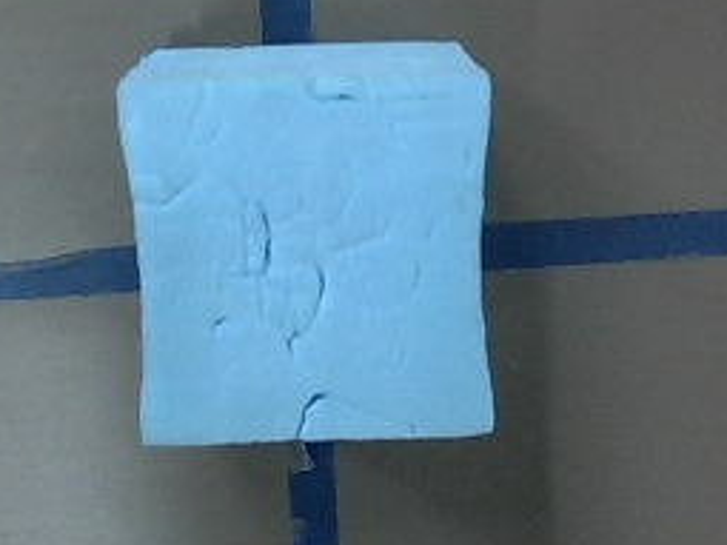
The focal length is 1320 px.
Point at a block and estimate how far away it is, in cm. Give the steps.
Location: (303, 175)
Opposite edges: (139, 247), (481, 238)
Size in the image = √((481 − 139)² + (247 − 238)²) = 342 px
Real size ≈ 5.4 cm
Depth = focal length × real size / size in the image = 1320 × 5.4 / 342 = 20.8 cm
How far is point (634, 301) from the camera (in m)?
0.274
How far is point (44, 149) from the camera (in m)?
0.264
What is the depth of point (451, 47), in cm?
25.4
